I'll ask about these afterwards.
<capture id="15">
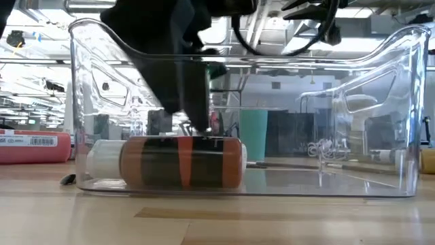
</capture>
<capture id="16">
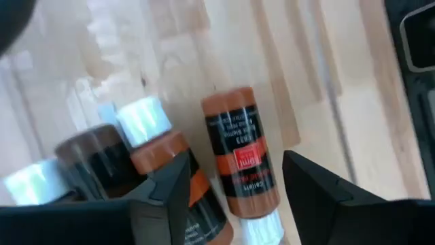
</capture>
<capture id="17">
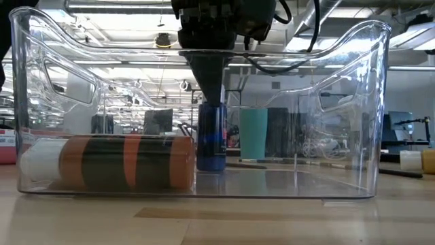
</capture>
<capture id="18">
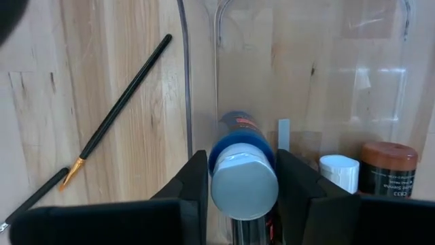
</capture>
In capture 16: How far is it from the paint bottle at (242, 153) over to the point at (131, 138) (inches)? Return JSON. {"value_in": 2.4}
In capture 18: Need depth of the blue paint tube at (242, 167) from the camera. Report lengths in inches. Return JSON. {"value_in": 3.1}
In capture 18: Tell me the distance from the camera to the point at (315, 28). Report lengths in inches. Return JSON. {"value_in": 6.6}
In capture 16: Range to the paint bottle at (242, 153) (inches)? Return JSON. {"value_in": 4.8}
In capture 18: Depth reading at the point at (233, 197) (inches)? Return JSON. {"value_in": 3.2}
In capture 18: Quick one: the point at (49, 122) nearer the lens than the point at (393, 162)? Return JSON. {"value": false}
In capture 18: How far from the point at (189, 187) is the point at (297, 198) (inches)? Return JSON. {"value_in": 1.3}
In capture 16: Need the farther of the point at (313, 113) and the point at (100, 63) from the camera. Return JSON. {"value": "point at (313, 113)"}
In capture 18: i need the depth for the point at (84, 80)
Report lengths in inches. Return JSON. {"value_in": 7.2}
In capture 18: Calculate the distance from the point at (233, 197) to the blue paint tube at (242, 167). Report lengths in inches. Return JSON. {"value_in": 0.5}
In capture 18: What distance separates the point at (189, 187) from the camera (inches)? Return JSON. {"value_in": 2.6}
